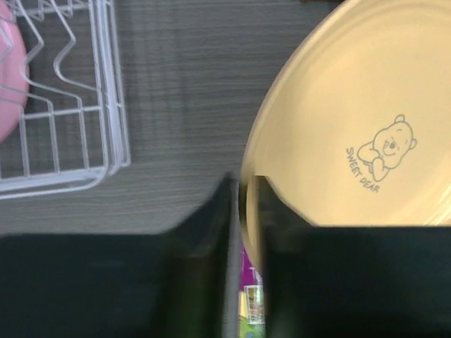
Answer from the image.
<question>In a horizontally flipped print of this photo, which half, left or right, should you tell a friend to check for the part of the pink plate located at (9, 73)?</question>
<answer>right</answer>
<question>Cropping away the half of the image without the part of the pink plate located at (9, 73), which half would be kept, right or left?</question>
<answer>left</answer>
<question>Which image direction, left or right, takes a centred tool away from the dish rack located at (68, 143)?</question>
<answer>right</answer>
